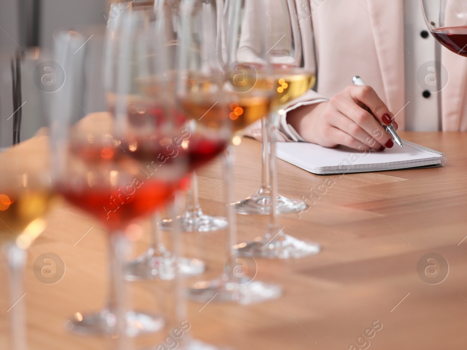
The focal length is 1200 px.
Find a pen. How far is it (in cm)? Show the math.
Location: (386, 127)
Edges: (354, 75), (402, 147)
Size in the image = sqrt((402 - 354)**2 + (147 - 75)**2) = 87 px
True size ~ 8.5 cm
Distance = focal length * true size / size in the image = 1200 * 8.5 / 87 = 117.2 cm
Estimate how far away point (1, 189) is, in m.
0.676
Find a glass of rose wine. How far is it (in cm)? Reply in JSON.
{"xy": [196, 152], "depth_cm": 72.4}
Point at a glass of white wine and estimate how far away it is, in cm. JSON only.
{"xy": [275, 70], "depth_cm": 86.8}
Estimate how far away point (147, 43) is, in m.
0.672
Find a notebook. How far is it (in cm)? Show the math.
Location: (357, 158)
Edges: (275, 155), (444, 159)
Size in the image = sqrt((444 - 275)**2 + (159 - 155)**2) = 169 px
True size ~ 16.0 cm
Distance = focal length * true size / size in the image = 1200 * 16.0 / 169 = 113.6 cm
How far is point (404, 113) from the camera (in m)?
1.567
